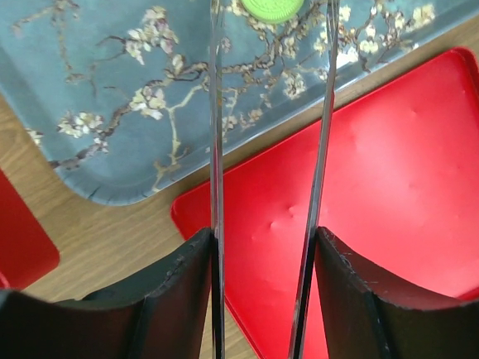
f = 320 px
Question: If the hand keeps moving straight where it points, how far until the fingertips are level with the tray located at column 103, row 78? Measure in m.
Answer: 0.127 m

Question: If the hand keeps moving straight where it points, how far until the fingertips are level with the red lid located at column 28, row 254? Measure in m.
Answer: 0.032 m

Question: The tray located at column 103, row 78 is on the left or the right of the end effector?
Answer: left

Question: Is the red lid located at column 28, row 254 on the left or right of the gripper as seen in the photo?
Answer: left

